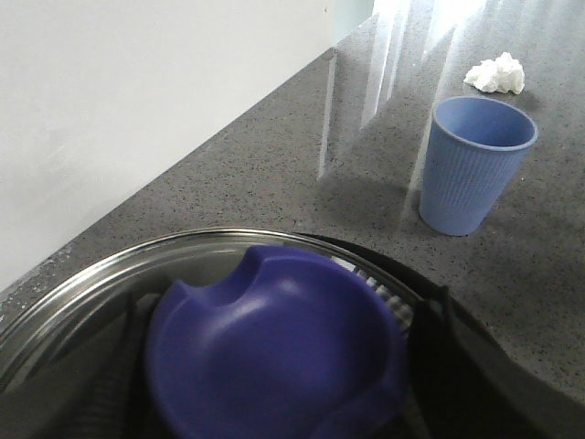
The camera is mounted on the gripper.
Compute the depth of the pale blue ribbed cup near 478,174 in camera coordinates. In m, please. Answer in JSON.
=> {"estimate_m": 0.359}
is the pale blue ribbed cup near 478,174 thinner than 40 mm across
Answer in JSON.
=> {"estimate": false}
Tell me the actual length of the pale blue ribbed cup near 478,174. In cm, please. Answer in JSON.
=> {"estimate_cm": 12.1}
